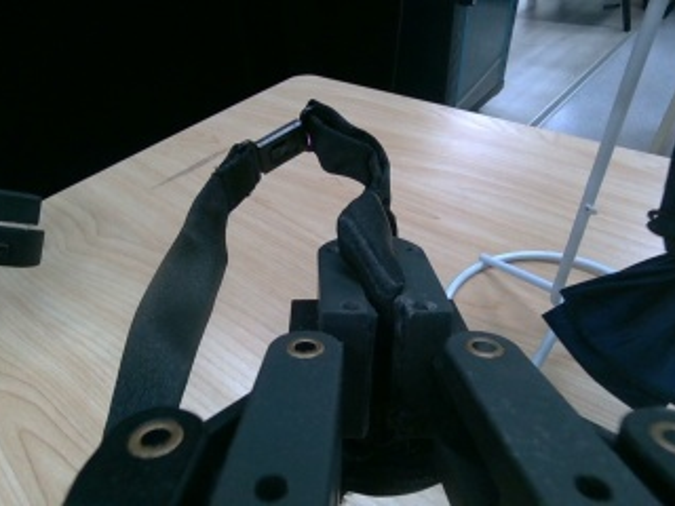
Roughly how far is the spot at pixel (x=519, y=51) from the spot at pixel (x=247, y=264) in the actual scene? Roughly is fine. Tell me briefly.
Roughly 253 cm in a straight line.
closer one? the spot at pixel (x=190, y=150) / the spot at pixel (x=355, y=338)
Answer in a sentence.
The spot at pixel (x=355, y=338) is nearer.
How far off is the spot at pixel (x=606, y=222) from whoever took this picture? Roughly is fine. Tell me briefly.
Around 34 cm.
How big is the depth gap between the spot at pixel (x=431, y=142) and the spot at pixel (x=247, y=264)? Roughly is fine. Answer in a sentence.
Depth difference is 12 cm.
